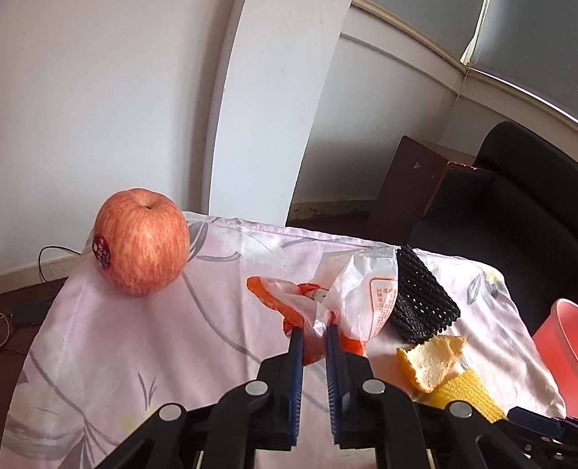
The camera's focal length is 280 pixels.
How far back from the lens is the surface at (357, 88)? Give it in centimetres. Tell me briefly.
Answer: Around 100.7 cm.
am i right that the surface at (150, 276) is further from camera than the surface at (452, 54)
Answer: No
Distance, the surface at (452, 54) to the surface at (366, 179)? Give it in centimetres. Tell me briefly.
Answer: Roughly 85.8 cm.
